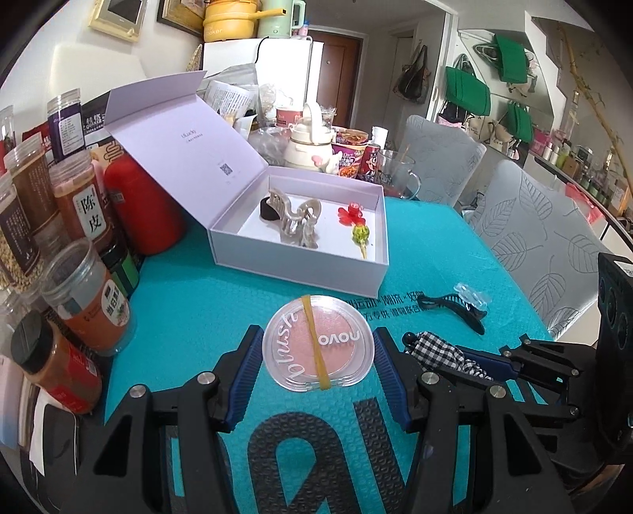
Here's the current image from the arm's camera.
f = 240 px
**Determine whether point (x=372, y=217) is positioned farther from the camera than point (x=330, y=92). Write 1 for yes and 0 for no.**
0

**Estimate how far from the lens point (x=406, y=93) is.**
It's 1654 millimetres away.

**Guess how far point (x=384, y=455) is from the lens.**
Somewhere near 161 millimetres.

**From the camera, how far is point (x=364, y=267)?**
Looks like 270 millimetres.

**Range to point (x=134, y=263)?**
Its depth is about 294 millimetres.

